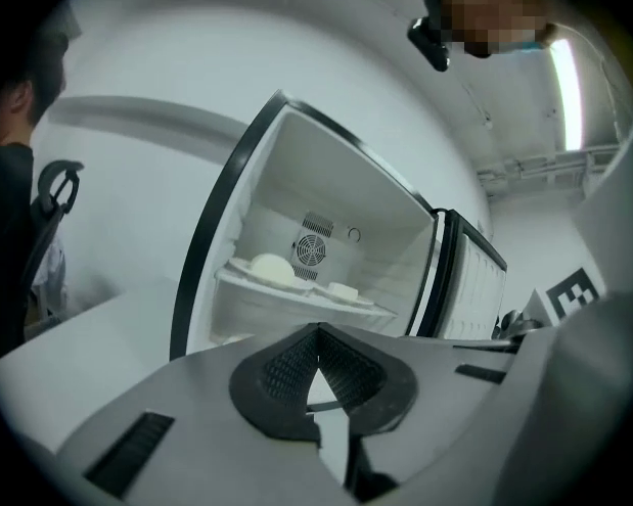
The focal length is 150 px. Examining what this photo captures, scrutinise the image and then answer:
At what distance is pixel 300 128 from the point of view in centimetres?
18.5

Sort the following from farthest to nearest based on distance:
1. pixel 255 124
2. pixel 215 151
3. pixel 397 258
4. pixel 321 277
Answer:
pixel 215 151, pixel 321 277, pixel 397 258, pixel 255 124

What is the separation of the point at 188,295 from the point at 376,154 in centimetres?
33.1

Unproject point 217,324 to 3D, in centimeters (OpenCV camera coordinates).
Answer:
(-23.4, 17.0, 31.1)

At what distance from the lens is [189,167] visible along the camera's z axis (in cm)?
54.9

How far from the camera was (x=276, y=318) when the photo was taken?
0.388 metres

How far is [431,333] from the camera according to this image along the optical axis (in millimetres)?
247

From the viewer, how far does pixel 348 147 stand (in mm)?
203

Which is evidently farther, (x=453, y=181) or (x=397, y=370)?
(x=453, y=181)

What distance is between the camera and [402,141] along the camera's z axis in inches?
32.58

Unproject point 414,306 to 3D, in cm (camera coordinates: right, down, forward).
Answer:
(20.8, 11.4, 28.8)

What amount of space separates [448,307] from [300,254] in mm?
359

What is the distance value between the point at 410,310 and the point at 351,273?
21.2 centimetres

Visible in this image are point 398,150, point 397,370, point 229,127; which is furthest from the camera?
point 398,150

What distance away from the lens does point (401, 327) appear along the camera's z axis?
11.53 inches

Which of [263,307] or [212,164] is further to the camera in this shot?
[212,164]

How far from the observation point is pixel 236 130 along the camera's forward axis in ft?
1.728

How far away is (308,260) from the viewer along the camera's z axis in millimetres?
404

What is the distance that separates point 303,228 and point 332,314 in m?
0.272

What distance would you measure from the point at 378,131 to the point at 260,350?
43.57 inches

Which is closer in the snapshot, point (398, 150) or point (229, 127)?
point (229, 127)

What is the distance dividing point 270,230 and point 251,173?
0.213 m

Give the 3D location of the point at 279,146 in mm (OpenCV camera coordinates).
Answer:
(-61, -177, 223)
